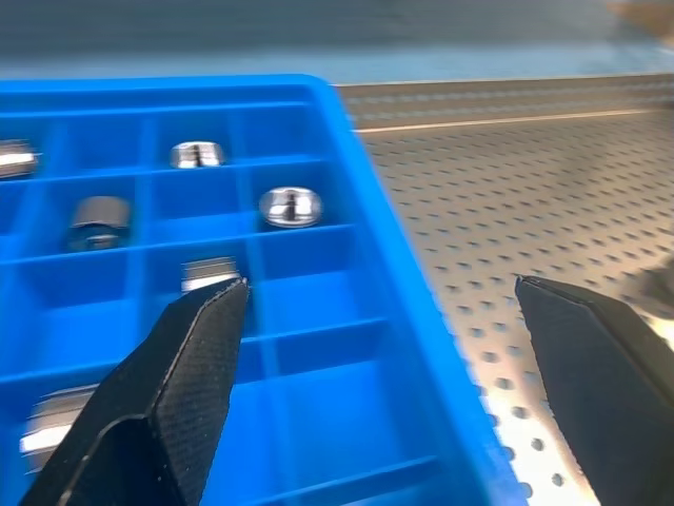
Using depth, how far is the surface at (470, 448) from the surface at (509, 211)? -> 24.0 cm.
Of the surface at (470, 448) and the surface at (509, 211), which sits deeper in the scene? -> The surface at (509, 211).
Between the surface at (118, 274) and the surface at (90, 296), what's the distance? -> 2.1 cm.
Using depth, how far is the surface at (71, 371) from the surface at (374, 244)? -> 12.6 cm.
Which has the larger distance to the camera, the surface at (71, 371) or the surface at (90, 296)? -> The surface at (90, 296).
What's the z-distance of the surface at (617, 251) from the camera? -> 30.3 cm.
